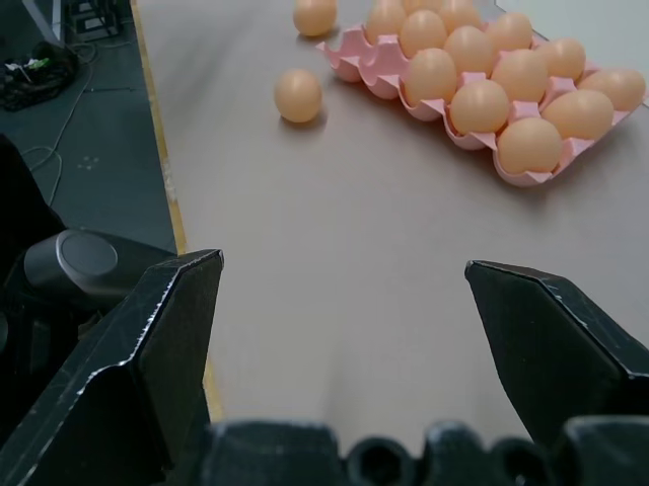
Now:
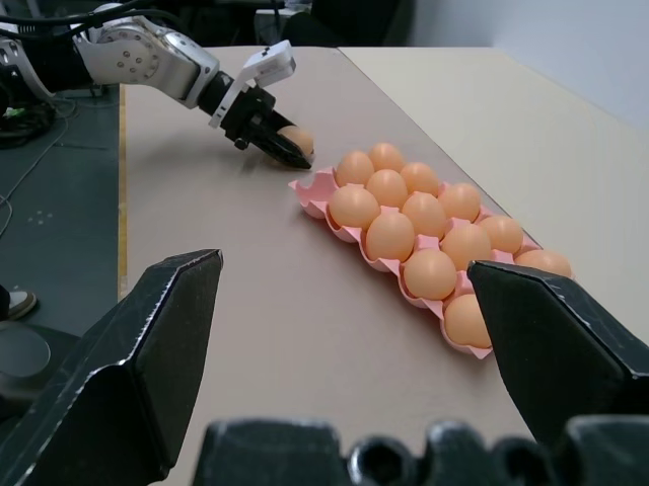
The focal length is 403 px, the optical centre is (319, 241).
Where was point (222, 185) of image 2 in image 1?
[248, 65]
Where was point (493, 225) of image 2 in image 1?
[549, 50]
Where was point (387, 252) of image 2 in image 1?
[430, 93]
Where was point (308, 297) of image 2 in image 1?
[350, 154]
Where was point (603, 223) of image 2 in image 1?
out of view
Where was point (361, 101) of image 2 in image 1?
out of view
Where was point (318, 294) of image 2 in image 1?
[361, 151]
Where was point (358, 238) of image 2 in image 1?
[396, 85]
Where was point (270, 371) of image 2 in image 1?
[320, 222]
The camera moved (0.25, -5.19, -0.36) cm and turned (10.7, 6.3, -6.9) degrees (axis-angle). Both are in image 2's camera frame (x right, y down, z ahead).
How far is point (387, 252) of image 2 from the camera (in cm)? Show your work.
In image 1: (430, 93)
Lens distortion: small
Corrected for the turn = (430, 93) rotated by (-10.7, -6.3, 6.9) degrees = (391, 187)
Disparity in y = 187 - 252 = -65 px
Pixels from centre = 187 - 241 = -54 px
Depth = (focal length · move down - pixels from centre · move ahead) / disparity = (403 · (-5.19) - (-54) · (-0.36)) / (-65) = (-2091.57 - 19.44) / (-65) = -2111.01 / (-65) = 32.5 cm
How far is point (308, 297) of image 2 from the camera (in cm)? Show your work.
In image 1: (350, 154)
Lens distortion: small
Corrected for the turn = (350, 154) rotated by (-10.7, -6.3, 6.9) degrees = (311, 232)
Disparity in y = 232 - 297 = -65 px
Pixels from centre = 232 - 241 = -9 px
Depth = (focal length · move down - pixels from centre · move ahead) / disparity = (403 · (-5.19) - (-9) · (-0.36)) / (-65) = (-2091.57 - 3.24) / (-65) = -2094.81 / (-65) = 32.2 cm
